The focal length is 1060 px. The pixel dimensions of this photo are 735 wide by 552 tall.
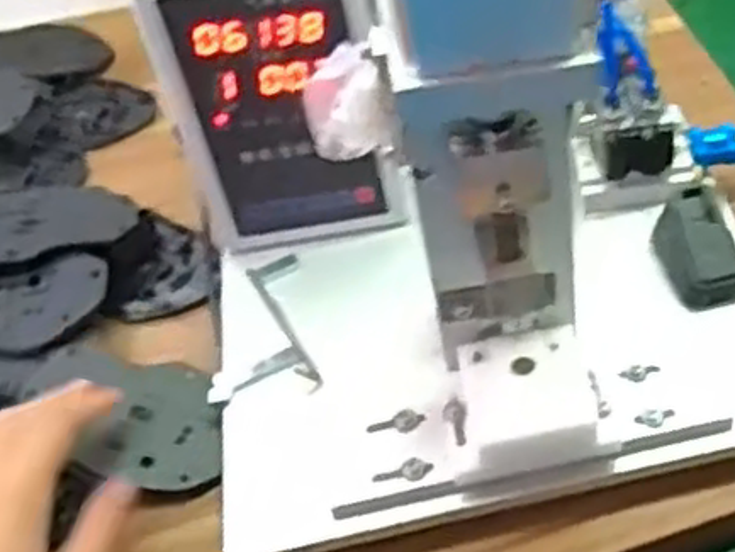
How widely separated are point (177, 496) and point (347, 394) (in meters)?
0.095

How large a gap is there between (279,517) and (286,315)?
5.25 inches

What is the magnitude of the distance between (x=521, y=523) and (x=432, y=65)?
10.72 inches

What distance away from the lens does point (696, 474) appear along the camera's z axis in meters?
0.531

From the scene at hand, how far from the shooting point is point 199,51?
57.5 cm

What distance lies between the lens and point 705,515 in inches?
20.76

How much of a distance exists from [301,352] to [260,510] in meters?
0.100

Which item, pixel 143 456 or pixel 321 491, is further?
pixel 143 456

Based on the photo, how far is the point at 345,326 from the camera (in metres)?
0.603

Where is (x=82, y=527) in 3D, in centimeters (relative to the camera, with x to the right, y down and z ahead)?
(-12.1, 11.3, 52.1)

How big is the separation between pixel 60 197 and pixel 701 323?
0.409m

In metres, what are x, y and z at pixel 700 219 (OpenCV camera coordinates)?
(0.190, -0.032, 0.581)

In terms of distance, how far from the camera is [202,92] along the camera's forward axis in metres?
0.591

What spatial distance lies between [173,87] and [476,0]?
279 millimetres

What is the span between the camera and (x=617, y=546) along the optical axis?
52.9cm

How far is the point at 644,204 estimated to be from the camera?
24.98 inches

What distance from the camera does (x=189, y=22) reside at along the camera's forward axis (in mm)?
564

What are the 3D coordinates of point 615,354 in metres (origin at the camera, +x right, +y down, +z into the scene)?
(0.131, 0.042, 0.548)

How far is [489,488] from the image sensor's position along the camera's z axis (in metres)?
0.514
